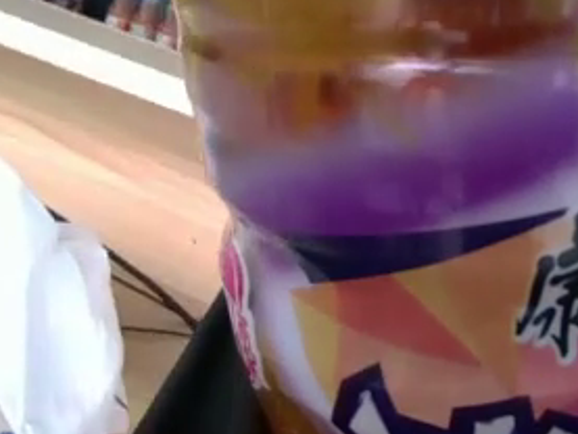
Operator: In this picture, how far from the camera is pixel (x=230, y=359)? Tell me briefly.
Robot: Somewhere near 3.7 in.
Operator: Not the pixel distance, the real one: how far is pixel (x=562, y=322) from pixel (x=230, y=359)? Tell me briefly.
Robot: Approximately 1.9 in.
Operator: Which is nearer to us in this shot, pixel (x=84, y=113) or pixel (x=497, y=295)? Answer in a sentence.
Robot: Pixel (x=497, y=295) is nearer the lens.
Operator: Depth reading at pixel (x=90, y=215)? Tell me briefly.
Robot: Close to 21.8 in.
